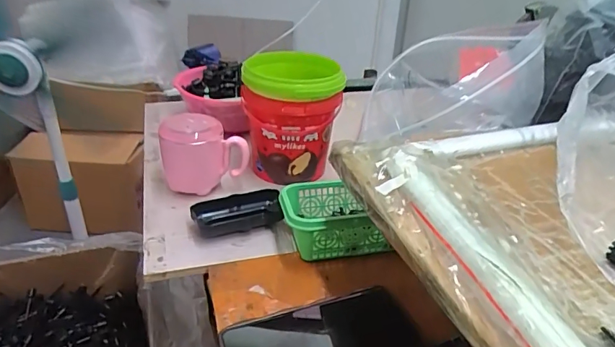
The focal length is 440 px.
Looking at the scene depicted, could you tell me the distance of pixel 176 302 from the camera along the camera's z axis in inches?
30.87

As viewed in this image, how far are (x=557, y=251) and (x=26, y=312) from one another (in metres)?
0.897

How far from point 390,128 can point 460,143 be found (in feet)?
0.365

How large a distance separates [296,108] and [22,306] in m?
0.690

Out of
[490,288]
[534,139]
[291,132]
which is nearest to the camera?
[490,288]

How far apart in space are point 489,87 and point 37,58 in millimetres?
846

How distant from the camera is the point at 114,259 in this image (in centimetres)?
89.6

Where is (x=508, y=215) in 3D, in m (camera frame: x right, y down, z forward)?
(0.150, 0.031, 0.331)

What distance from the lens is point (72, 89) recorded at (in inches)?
43.19

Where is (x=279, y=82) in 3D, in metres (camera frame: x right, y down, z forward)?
(-0.034, -0.109, 0.536)

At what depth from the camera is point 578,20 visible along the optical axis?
1.731ft

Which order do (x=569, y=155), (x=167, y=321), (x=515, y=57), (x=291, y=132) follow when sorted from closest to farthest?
(x=569, y=155)
(x=515, y=57)
(x=291, y=132)
(x=167, y=321)

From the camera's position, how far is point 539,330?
0.220 meters

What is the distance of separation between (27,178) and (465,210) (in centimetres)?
168.8

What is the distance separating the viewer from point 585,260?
0.950ft

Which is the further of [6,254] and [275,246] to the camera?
[6,254]

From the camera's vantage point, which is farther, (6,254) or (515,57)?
(6,254)

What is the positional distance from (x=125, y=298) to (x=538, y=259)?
0.857m

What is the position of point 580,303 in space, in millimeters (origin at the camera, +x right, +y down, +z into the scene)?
(158, 75, 256)

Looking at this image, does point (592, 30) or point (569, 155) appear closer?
point (569, 155)

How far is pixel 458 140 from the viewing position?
41.6 centimetres

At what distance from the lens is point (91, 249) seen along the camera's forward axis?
881 millimetres

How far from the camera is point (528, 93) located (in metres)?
0.524
